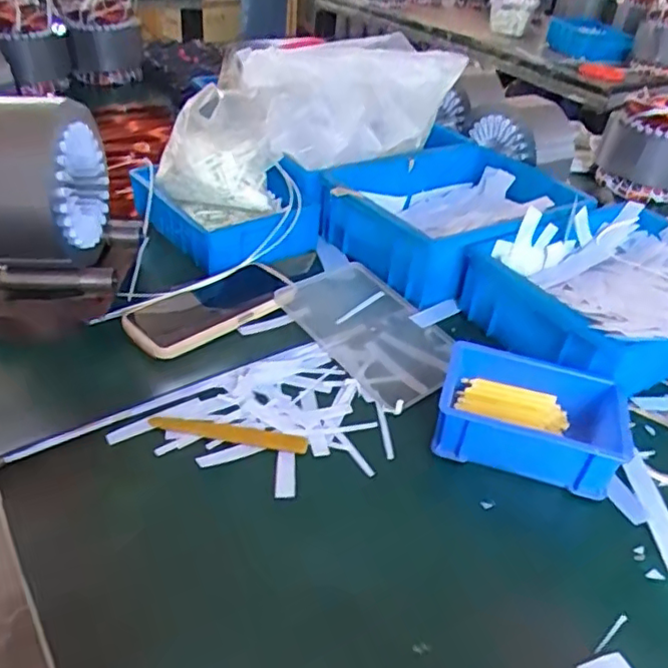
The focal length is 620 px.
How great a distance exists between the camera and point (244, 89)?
730 millimetres

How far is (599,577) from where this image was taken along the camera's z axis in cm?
43.7

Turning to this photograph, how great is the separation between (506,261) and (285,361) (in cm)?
25.8

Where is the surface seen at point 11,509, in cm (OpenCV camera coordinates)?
(-23.1, 12.5, 44.3)

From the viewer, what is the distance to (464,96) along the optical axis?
96.0 centimetres

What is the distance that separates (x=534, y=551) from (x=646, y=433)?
0.183 metres

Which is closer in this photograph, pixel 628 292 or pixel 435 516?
pixel 435 516

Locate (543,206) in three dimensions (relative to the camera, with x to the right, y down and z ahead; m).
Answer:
(0.244, -0.149, 0.722)

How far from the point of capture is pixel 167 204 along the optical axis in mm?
713

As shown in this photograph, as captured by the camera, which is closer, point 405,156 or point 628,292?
point 628,292

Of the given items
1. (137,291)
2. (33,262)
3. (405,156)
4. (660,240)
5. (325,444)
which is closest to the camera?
(325,444)

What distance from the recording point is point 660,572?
44.5 centimetres

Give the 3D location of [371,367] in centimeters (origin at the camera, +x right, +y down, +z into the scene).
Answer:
(3.6, 3.2, 58.8)

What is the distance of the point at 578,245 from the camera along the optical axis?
0.726 metres

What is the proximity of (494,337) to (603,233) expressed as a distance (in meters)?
0.209

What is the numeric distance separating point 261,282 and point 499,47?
3.896 ft

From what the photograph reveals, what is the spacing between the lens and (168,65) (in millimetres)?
1280

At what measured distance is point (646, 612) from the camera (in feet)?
1.376

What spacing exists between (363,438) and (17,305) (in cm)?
34.5

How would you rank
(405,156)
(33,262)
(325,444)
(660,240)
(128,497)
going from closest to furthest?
(128,497) → (325,444) → (33,262) → (660,240) → (405,156)

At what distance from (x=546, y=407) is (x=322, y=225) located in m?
0.338

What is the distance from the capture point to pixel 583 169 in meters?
1.102

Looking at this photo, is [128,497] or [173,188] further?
[173,188]
